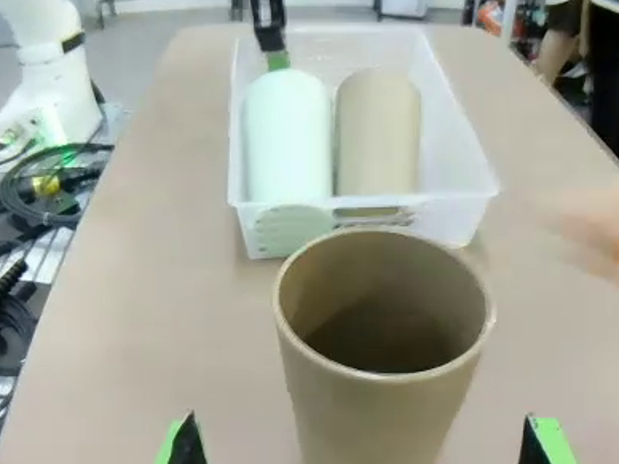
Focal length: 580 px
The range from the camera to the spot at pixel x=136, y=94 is 112 inches.
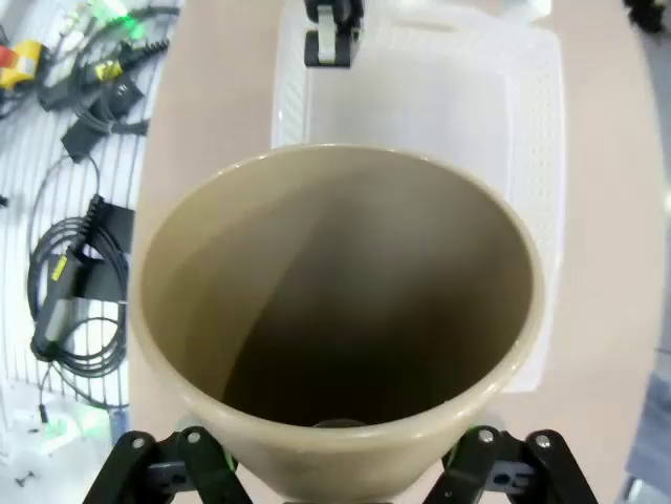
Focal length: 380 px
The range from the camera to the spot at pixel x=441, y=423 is 2 inches.
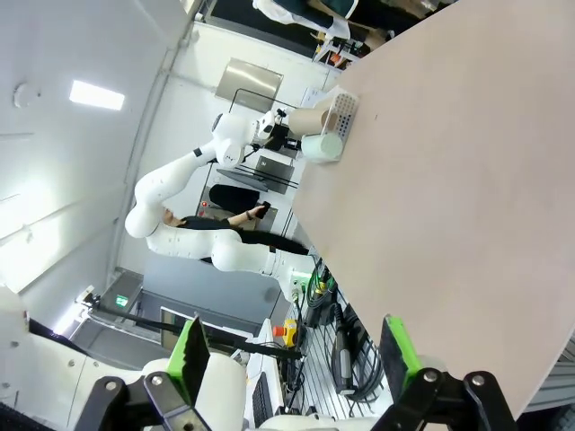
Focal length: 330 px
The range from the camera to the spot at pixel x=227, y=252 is 42 inches.
